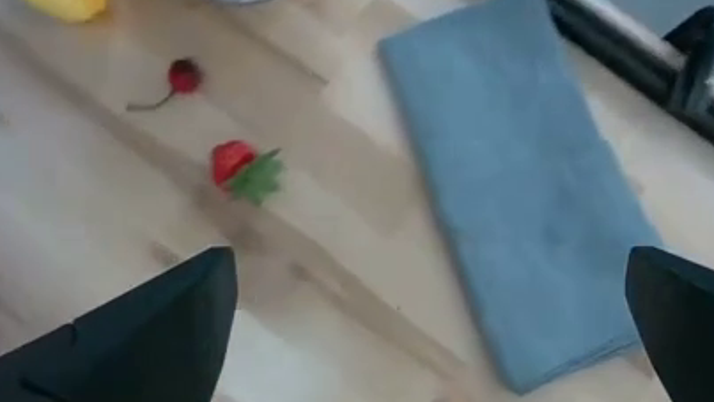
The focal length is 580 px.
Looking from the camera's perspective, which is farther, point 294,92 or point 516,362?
point 294,92

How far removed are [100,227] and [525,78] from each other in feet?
0.935

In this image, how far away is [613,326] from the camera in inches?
13.56

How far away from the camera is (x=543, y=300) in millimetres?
350

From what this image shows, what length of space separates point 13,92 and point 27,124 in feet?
0.079

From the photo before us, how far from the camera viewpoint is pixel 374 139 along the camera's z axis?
14.81 inches

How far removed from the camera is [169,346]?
0.266ft

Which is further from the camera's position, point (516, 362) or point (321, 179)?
point (321, 179)

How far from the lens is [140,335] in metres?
0.074

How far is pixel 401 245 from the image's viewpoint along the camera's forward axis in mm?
365

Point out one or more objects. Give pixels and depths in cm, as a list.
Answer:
- small strawberry [241,167]: 34.6 cm
- cherry [181,78]: 36.7 cm
- folded grey cloth [521,202]: 36.2 cm

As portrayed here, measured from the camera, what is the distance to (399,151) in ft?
1.230

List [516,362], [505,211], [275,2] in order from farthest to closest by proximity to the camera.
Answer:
[275,2], [505,211], [516,362]

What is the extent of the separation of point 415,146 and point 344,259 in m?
0.085

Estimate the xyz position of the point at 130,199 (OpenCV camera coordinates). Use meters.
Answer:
(-0.141, -0.002, 0.370)

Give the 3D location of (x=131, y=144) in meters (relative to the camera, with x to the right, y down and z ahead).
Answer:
(-0.143, -0.036, 0.376)

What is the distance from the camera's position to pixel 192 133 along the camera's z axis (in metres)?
0.377

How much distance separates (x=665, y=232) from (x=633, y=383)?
3.87 inches
